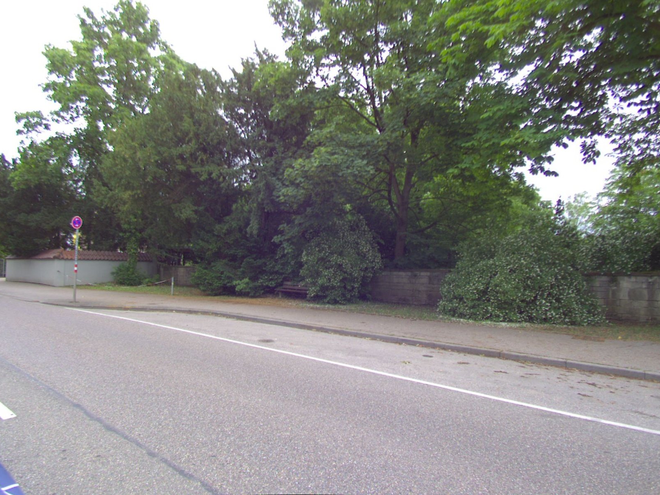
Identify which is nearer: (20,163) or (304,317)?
(304,317)

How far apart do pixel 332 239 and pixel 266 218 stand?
482 centimetres

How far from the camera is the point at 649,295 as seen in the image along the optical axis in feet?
37.4

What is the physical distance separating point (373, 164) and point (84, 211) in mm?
21425

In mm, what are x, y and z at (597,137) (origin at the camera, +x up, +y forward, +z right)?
(2865, 11585, 7179)

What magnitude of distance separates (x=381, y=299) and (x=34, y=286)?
772 inches

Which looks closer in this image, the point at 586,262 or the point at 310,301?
the point at 586,262

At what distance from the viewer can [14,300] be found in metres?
14.9

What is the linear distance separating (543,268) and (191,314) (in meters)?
9.72

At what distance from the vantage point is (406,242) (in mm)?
16680

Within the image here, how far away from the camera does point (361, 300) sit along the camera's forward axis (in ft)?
52.1

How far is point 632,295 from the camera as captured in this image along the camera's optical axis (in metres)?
11.6

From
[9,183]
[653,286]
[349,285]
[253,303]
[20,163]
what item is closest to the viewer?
[653,286]

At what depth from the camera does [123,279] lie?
74.4ft

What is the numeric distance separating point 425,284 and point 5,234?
993 inches

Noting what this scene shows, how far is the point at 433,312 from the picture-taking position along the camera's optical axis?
42.4 feet

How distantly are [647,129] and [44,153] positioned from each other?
26.6 metres

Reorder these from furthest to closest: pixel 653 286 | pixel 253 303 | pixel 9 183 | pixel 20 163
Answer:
pixel 20 163, pixel 9 183, pixel 253 303, pixel 653 286

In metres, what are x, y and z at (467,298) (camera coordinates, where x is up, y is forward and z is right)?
(-1.34, 11.44, 3.71)

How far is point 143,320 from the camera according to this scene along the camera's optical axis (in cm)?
1046

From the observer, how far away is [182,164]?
15.9m

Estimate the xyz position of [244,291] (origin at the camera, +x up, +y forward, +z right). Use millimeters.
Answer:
(-1706, 16449, -3452)
